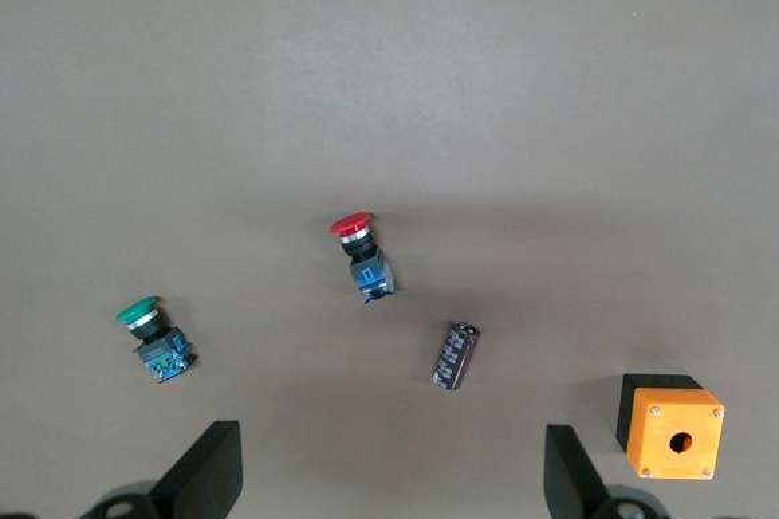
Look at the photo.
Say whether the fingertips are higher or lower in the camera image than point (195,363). Lower.
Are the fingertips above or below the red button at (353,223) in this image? Below.
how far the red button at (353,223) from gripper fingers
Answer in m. Around 0.321 metres.
